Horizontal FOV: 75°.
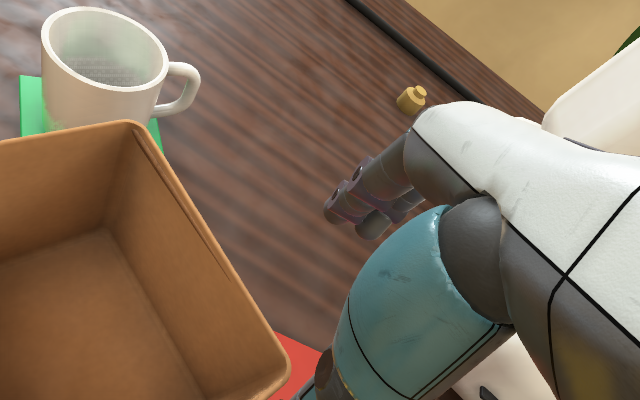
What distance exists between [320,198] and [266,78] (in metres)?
0.172

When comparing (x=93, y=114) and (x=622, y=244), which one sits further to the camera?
(x=93, y=114)

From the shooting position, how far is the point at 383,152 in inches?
7.13

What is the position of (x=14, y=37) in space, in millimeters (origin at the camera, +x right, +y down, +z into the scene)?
(-267, -142, 362)

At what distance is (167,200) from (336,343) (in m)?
0.149

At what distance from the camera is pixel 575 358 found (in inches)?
2.70

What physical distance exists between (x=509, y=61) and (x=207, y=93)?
2551 mm

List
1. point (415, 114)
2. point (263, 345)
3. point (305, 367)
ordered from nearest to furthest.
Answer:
point (263, 345), point (305, 367), point (415, 114)

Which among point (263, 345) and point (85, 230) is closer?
point (263, 345)

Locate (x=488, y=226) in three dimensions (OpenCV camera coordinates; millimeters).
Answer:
(37, 6, 91)

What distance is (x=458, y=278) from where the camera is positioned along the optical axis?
0.303 feet

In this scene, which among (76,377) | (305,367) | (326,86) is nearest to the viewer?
(76,377)

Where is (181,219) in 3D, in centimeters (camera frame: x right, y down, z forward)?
(-7.6, 1.1, 22.7)

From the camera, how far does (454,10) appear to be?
2.420 meters

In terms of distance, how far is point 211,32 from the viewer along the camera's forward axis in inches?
19.71

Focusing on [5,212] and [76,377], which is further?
[76,377]

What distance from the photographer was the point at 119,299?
29.4 centimetres

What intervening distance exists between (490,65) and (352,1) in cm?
217.3

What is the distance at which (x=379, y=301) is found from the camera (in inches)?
4.04

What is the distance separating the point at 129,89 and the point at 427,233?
0.253 metres

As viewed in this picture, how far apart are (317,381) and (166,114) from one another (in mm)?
309

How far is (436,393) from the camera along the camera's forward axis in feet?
0.349

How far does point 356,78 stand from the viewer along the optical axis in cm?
61.5
